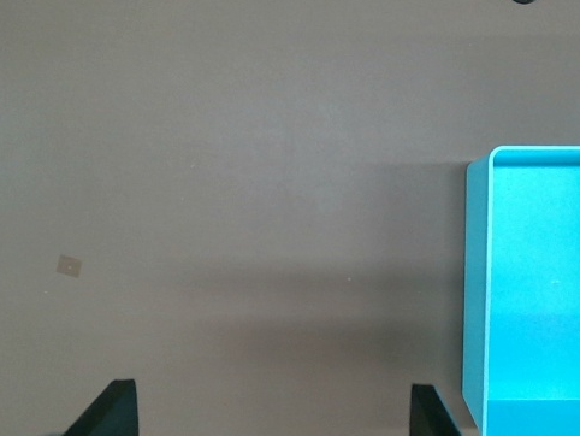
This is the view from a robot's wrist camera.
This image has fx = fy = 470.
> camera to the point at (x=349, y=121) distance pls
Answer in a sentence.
The distance between the lens and the point at (x=349, y=121) is 0.571 m.
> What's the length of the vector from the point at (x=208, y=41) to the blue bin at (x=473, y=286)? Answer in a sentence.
The point at (x=208, y=41) and the blue bin at (x=473, y=286) sit about 0.430 m from each other.
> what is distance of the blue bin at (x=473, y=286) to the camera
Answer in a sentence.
The blue bin at (x=473, y=286) has a depth from the camera of 0.522 m.
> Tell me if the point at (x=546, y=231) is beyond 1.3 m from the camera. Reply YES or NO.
NO.
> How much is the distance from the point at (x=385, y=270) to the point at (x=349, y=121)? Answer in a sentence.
In the real scene, the point at (x=385, y=270) and the point at (x=349, y=121) are separated by 0.190 m, point to point.
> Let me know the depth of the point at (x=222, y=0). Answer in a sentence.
The distance between the camera and the point at (x=222, y=0) comes out to 0.574 m.
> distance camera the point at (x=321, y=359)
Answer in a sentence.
Seen from the camera, the point at (x=321, y=359) lies at a depth of 0.585 m.
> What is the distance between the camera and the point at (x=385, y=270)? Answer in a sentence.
The point at (x=385, y=270) appears at a camera distance of 0.576 m.
